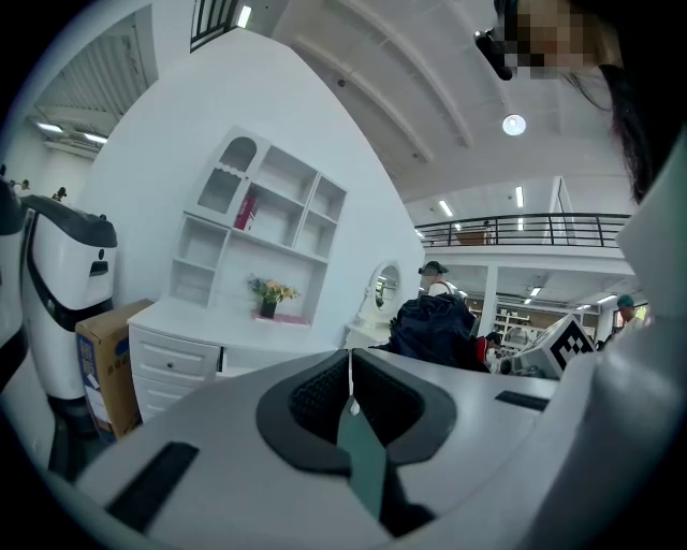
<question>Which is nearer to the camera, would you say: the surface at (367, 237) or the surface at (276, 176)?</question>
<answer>the surface at (276, 176)</answer>
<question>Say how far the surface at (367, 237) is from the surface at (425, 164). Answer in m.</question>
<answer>roughly 5.15 m</answer>
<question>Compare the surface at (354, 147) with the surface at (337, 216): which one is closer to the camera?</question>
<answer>the surface at (337, 216)</answer>
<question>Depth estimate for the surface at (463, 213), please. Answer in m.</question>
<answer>roughly 4.71 m</answer>
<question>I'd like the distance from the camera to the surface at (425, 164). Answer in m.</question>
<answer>roughly 4.70 m</answer>
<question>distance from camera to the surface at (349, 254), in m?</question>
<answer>roughly 1.64 m</answer>
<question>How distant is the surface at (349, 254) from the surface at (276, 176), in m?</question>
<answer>roughly 0.98 m</answer>
